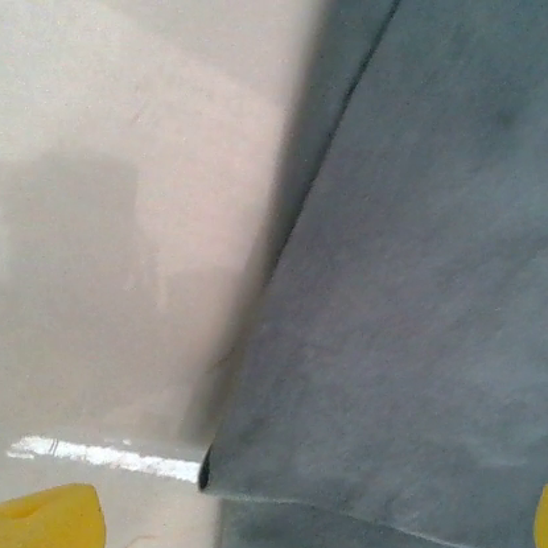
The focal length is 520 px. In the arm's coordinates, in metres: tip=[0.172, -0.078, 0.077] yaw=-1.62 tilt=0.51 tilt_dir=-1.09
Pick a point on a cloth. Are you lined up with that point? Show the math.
Cloth: pixel (482, 264)
Spot straight below the gripper: (230, 407)
Gap right in the picture ≈ 0.089 m
Gap up in the picture ≈ 0.034 m
Picture right, in the arm's axes = (cos(yaw), sin(yaw)) = (cos(-1.62), sin(-1.62)) = (-0.049, -0.999)
Picture up, in the arm's axes = (-sin(yaw), cos(yaw)) = (0.999, -0.049)
Move = gap right × picture right + gap up × picture up = 0.089 × (-0.049, -0.999) + 0.034 × (0.999, -0.049) = (0.030, -0.091) m
Target = tip + move = (0.172, -0.078) + (0.030, -0.091) = (0.202, -0.169) m
Length of the move = √(0.030² + (-0.091)²) = 0.096 m
Lined up (within 0.02 m)? 0.096 ≥ 0.02, so no
